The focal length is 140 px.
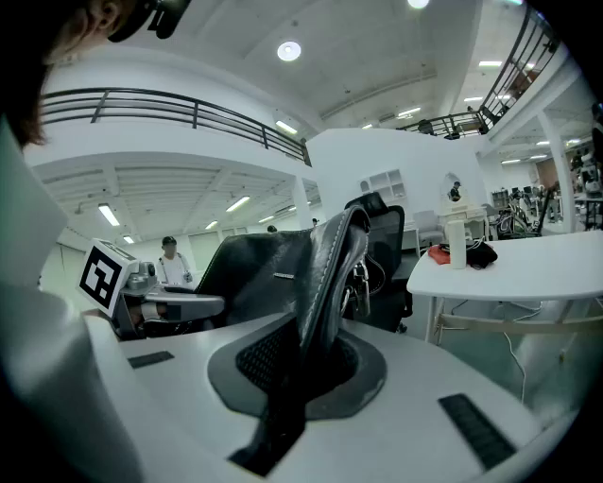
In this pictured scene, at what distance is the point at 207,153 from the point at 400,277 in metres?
2.496

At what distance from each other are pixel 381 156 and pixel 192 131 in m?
3.537

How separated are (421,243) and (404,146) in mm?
2095

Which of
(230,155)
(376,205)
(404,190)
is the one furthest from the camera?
(404,190)

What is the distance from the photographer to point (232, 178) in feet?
9.195

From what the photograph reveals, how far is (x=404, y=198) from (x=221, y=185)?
3.985 m

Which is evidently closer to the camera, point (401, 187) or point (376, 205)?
point (376, 205)

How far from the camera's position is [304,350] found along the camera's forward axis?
0.252ft

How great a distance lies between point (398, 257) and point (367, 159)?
9.700 feet

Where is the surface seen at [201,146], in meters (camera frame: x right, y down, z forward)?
(-1.407, -1.349, 1.558)

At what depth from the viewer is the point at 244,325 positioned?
0.249 feet

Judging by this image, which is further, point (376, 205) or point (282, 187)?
point (282, 187)

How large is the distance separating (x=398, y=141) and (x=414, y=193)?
1.208m

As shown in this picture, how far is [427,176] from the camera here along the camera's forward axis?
219.0cm

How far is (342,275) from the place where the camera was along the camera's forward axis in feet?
0.299

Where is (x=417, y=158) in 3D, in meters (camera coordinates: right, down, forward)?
(2.398, -1.731, 2.234)

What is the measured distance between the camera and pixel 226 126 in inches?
79.65

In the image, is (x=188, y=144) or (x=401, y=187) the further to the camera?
(x=401, y=187)

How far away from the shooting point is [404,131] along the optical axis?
7.405 ft

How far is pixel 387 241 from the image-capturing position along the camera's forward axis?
0.892 meters

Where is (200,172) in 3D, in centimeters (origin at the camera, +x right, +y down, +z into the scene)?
(-191.6, -131.5, 224.5)

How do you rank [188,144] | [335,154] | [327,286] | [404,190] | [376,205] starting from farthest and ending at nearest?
[335,154]
[404,190]
[188,144]
[376,205]
[327,286]

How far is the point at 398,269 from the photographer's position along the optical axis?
0.594 metres
